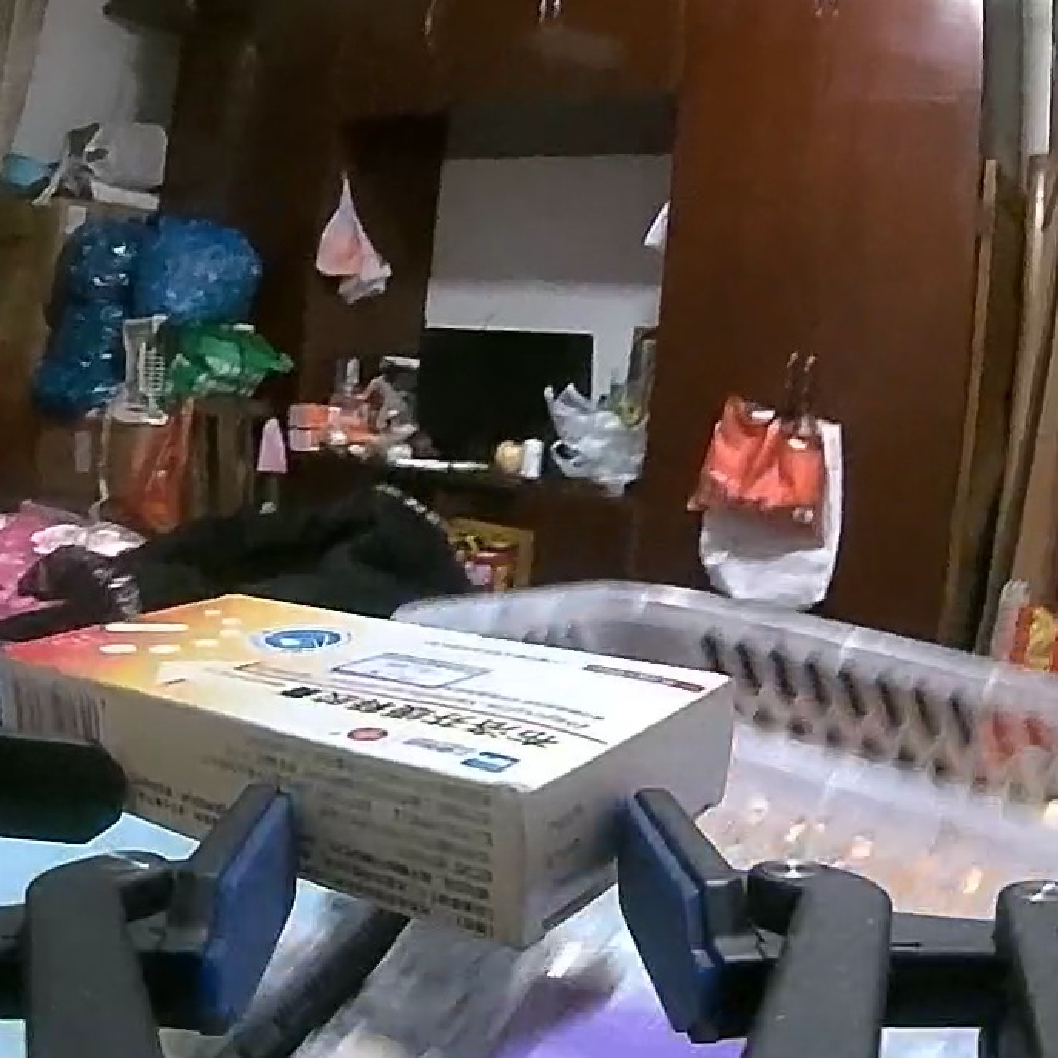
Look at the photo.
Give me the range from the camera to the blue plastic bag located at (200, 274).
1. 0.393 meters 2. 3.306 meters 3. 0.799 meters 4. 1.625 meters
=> 2. 3.306 meters
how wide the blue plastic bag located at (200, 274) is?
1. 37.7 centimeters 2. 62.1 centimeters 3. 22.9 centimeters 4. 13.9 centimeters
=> 1. 37.7 centimeters
